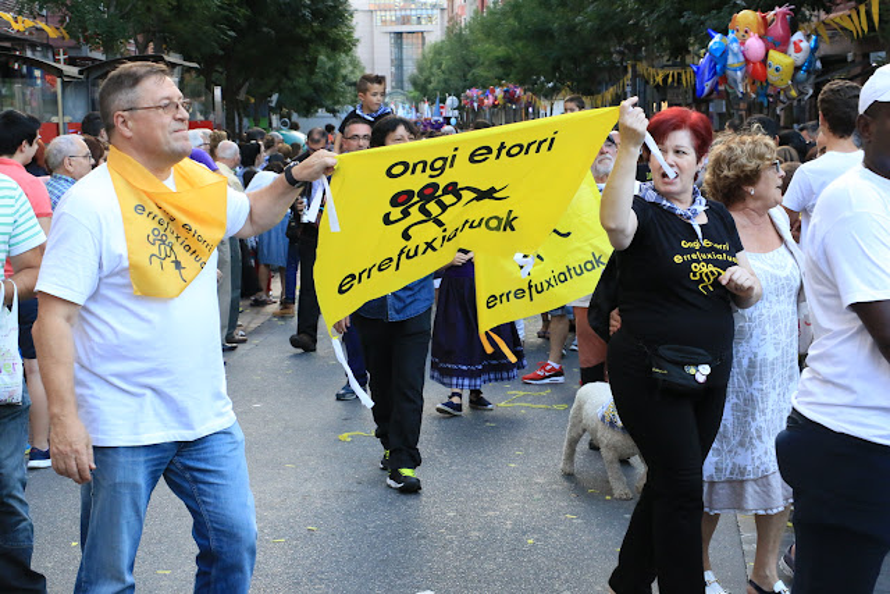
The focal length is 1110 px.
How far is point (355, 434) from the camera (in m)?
7.34
